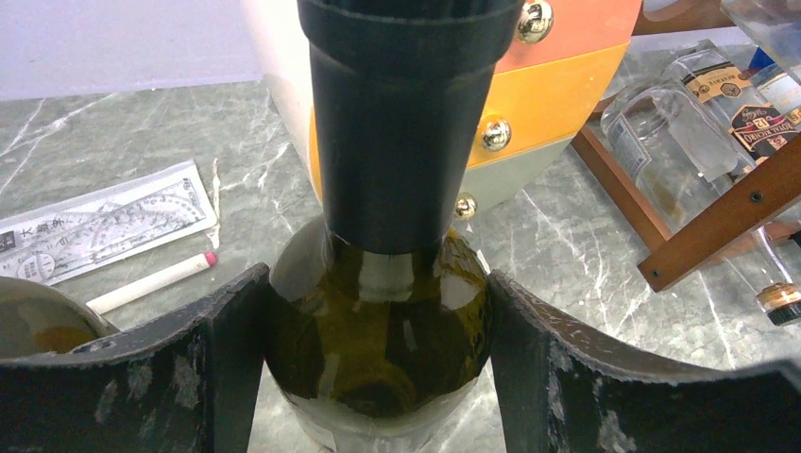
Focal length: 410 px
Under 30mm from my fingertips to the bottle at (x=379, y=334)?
no
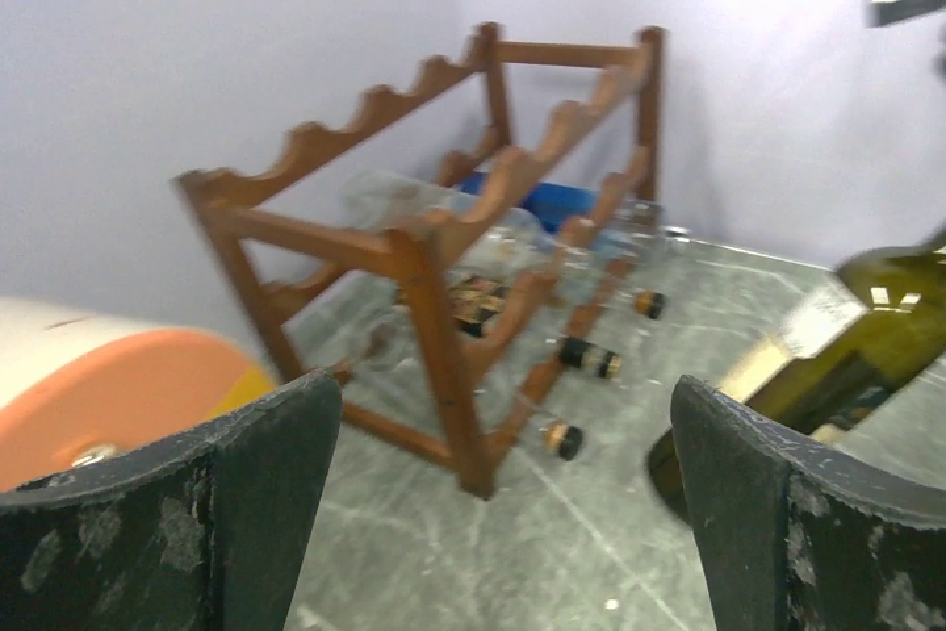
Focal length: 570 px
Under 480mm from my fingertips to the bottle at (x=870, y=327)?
yes
